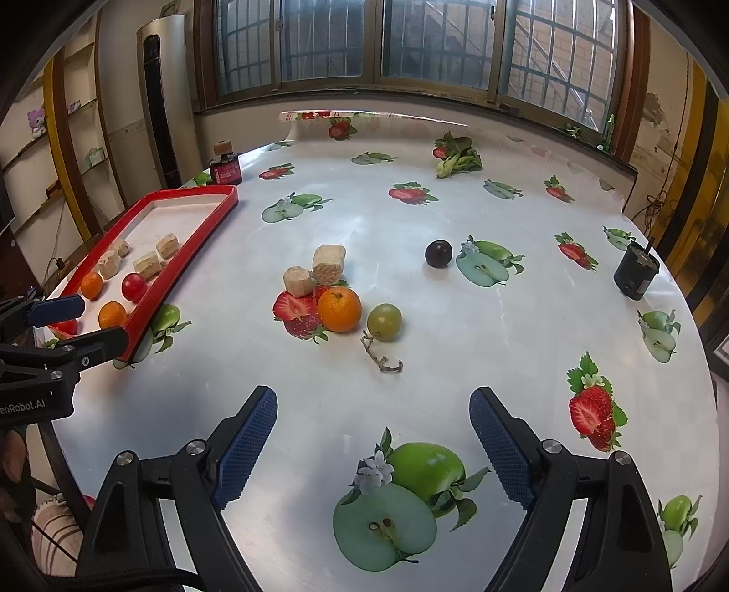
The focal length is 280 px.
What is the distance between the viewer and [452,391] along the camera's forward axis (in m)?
0.187

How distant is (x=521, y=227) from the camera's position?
13.81 inches

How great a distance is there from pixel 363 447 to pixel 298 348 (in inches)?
3.55

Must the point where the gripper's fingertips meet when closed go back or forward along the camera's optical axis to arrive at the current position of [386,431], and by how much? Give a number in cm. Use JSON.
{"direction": "forward", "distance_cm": 3.8}

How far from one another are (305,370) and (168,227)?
1.111 ft

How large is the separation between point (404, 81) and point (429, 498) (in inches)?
62.54

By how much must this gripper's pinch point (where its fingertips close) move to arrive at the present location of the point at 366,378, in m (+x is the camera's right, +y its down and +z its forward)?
(-0.005, 0.009, 0.064)

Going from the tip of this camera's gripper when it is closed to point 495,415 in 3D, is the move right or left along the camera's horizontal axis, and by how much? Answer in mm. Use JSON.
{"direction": "right", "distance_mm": 43}

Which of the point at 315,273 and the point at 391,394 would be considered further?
the point at 315,273

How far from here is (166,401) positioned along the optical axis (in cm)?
16.7

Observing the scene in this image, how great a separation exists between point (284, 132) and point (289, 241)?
156.7 centimetres

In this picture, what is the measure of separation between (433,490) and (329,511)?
0.207 ft

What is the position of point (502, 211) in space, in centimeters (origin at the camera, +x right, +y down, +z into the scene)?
(20.2, -15.8, 38.1)

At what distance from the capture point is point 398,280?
26.2 centimetres

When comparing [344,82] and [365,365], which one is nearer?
[365,365]

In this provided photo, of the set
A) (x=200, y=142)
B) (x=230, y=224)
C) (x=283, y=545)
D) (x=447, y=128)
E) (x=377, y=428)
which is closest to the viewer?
(x=283, y=545)

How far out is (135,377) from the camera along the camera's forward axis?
0.579 ft

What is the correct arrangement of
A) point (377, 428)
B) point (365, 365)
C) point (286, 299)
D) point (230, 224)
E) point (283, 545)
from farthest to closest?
point (230, 224) > point (286, 299) > point (365, 365) > point (377, 428) > point (283, 545)

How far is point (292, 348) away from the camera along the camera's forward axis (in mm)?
208

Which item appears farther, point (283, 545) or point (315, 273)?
point (315, 273)

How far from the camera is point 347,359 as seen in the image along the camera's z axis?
0.668 feet

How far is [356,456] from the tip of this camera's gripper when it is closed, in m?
0.059

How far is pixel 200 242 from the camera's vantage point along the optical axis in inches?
11.31

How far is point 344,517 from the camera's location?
0.130 metres

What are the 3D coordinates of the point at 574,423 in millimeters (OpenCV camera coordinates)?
(157, 85, 163)

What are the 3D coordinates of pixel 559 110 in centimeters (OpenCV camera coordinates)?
(94.4, -102.1, 88.9)

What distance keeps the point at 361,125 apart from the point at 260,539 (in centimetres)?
73.9
